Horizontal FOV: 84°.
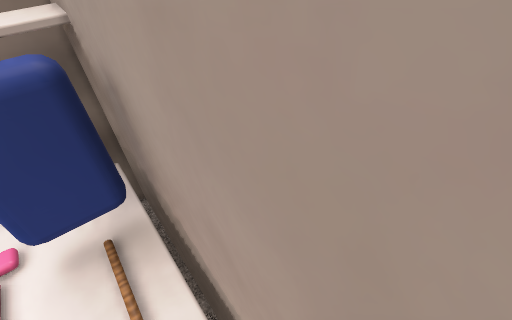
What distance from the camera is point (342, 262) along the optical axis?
0.554 ft

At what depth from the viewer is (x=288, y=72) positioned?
0.133m

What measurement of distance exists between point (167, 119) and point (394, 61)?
332mm

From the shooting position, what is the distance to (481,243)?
92mm

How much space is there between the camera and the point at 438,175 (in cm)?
9.4

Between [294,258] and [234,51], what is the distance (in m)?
0.162

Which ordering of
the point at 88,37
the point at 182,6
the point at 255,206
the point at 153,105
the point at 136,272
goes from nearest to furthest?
1. the point at 182,6
2. the point at 255,206
3. the point at 153,105
4. the point at 88,37
5. the point at 136,272

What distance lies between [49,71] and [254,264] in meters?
0.560

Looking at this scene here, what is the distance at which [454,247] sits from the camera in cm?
10.1

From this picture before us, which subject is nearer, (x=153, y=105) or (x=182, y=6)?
(x=182, y=6)

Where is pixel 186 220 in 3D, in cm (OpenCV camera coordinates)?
(-16.6, 14.5, 67.7)

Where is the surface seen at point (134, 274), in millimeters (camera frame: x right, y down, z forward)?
(-345, 325, 802)

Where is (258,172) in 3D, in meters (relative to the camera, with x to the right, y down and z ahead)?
(0.002, 0.009, 0.211)

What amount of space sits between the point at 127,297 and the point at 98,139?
1.343ft

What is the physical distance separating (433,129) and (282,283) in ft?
0.774

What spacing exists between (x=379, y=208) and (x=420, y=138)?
0.041 metres

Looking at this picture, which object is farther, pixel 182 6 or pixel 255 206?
pixel 255 206

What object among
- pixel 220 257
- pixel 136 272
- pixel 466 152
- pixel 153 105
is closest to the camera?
pixel 466 152

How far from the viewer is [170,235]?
1478 mm

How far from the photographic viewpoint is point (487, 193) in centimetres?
8.3

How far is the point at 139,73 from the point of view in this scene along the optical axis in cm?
39.5

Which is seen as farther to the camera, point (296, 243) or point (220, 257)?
point (220, 257)

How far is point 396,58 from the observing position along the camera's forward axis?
88 millimetres
